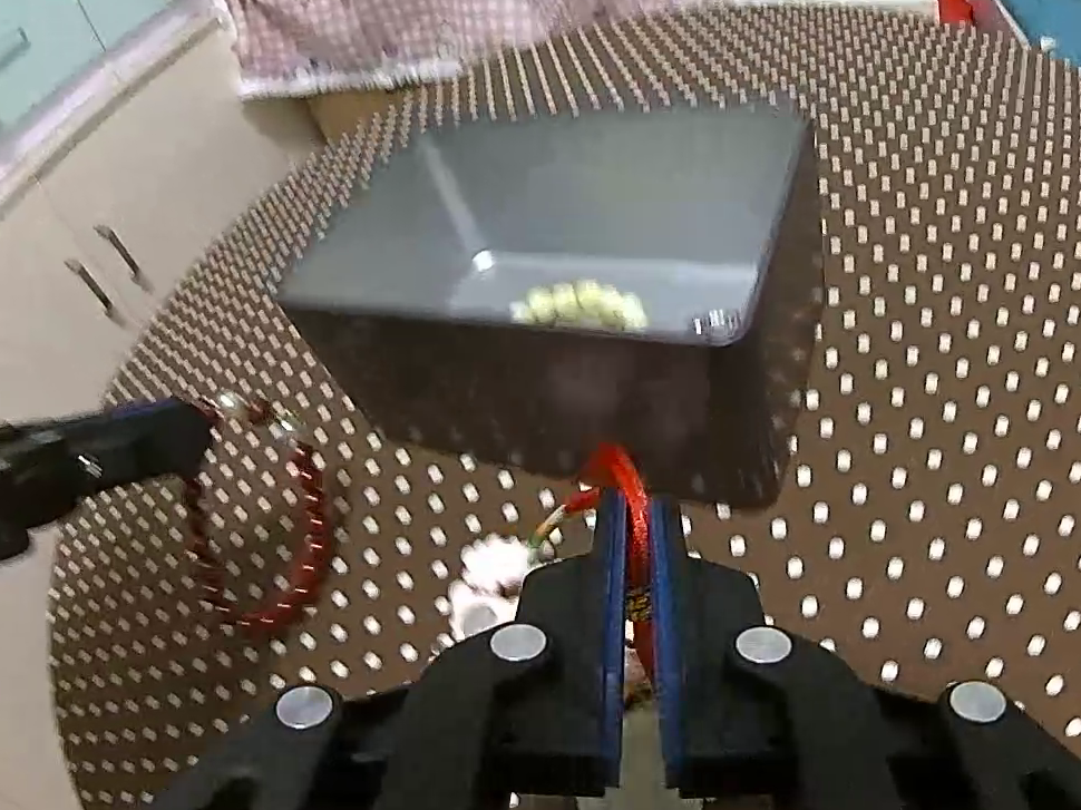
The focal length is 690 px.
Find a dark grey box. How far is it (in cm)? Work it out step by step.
Pixel: (692, 208)
Edge pixels: (521, 467), (579, 116)
Size in pixels = sqrt((579 - 521)**2 + (467 - 116)**2) = 356 px
True size ~ 11.4 cm
Depth = focal length * true size / size in pixels = 690 * 11.4 / 356 = 22.1 cm
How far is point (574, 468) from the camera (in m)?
0.20
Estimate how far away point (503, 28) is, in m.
0.85
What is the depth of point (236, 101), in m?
0.95
